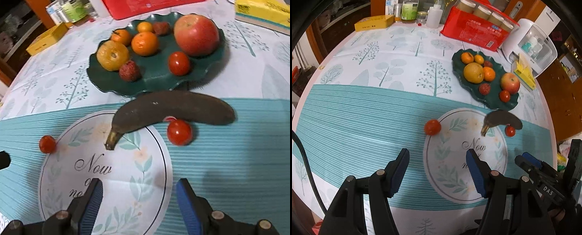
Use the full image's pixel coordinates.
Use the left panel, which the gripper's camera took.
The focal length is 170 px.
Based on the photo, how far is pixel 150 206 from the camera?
15.4cm

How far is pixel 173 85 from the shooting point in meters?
0.203

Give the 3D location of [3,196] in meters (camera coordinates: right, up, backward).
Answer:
(-0.284, -0.148, -0.225)

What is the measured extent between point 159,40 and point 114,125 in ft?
0.639

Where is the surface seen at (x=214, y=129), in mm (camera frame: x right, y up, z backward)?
(77, -12, -179)

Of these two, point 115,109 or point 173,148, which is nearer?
point 173,148

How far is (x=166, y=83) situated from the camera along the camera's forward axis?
22.6 centimetres

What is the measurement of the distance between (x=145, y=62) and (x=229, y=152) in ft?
0.620

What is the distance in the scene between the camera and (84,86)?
30.1 cm

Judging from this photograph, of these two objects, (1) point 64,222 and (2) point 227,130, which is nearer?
(1) point 64,222

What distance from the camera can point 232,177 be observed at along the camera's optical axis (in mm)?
145

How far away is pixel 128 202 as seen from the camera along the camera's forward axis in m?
0.163

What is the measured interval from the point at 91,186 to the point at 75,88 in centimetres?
25.5

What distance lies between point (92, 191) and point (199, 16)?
9.80 inches

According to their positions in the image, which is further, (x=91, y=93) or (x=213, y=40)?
(x=91, y=93)

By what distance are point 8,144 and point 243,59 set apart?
508 millimetres

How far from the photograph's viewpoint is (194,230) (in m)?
0.069

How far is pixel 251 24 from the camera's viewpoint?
270mm

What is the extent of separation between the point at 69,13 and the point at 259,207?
2.401 feet

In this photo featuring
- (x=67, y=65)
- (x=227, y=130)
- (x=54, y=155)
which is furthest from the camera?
(x=67, y=65)

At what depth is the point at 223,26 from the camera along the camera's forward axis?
284 mm

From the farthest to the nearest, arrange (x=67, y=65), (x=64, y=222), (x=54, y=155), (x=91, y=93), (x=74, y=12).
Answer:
(x=74, y=12) > (x=67, y=65) > (x=91, y=93) > (x=54, y=155) > (x=64, y=222)

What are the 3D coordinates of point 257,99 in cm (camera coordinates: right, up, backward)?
(14.1, 2.6, -18.0)
